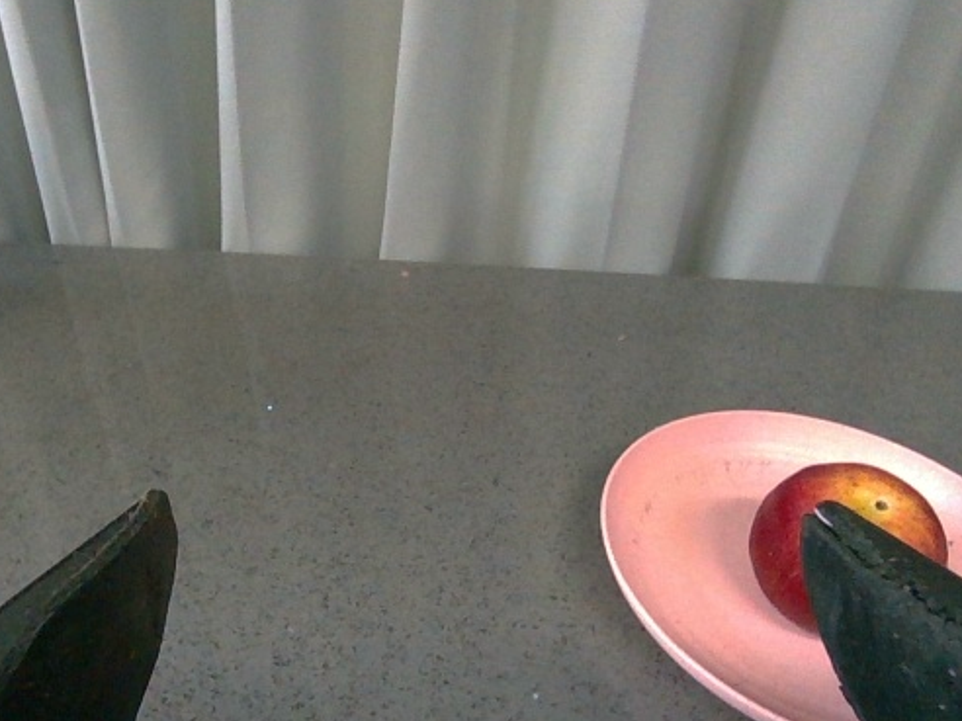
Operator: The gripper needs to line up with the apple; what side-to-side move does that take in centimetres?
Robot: Close to 20.4 cm to the right.
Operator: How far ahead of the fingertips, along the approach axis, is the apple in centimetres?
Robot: Something like 19.3 cm.
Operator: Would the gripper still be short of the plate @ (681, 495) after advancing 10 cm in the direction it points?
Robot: Yep.
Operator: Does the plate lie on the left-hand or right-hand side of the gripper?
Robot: Easy: right.
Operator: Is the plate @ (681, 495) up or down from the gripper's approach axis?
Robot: Go down.
